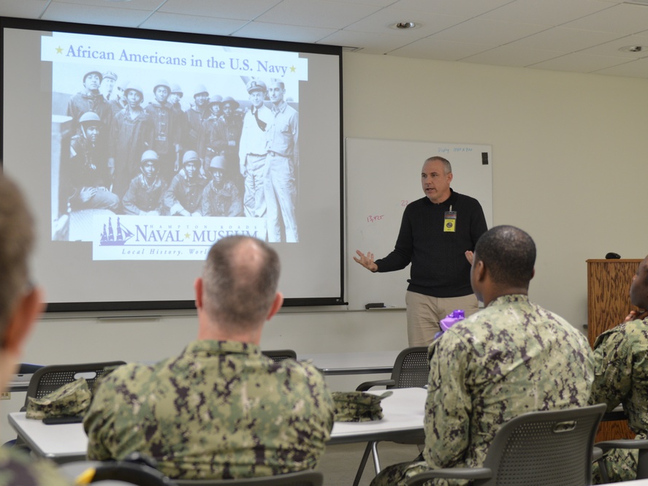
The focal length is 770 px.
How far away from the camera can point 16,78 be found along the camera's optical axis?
519 cm

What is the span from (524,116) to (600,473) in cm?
456

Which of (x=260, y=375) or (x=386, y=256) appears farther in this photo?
(x=386, y=256)

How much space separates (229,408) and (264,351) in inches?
62.6

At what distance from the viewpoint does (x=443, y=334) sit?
2.38 m

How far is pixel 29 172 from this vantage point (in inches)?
207

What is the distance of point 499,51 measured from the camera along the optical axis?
6312mm

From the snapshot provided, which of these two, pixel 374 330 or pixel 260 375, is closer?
pixel 260 375

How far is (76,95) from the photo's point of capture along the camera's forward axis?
5387mm

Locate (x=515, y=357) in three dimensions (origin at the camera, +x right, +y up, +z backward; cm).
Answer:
(57, -34, -228)

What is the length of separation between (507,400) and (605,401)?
0.87 metres

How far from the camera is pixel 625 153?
7.35 m

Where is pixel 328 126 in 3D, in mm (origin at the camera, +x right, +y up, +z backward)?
(35, 930, -6107)

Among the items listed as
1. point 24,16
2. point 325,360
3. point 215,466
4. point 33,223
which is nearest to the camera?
point 33,223

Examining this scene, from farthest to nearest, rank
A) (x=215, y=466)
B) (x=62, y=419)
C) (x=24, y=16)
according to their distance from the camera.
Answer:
(x=24, y=16)
(x=62, y=419)
(x=215, y=466)

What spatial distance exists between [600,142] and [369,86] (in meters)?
2.42

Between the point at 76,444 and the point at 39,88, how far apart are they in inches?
146

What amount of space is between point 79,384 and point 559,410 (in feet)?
5.13

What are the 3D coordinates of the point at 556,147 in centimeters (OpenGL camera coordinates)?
(212, 87, -705)

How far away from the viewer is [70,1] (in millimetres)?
4874

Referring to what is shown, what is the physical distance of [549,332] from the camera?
2371 mm

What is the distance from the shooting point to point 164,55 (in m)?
5.63

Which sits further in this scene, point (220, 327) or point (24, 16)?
point (24, 16)
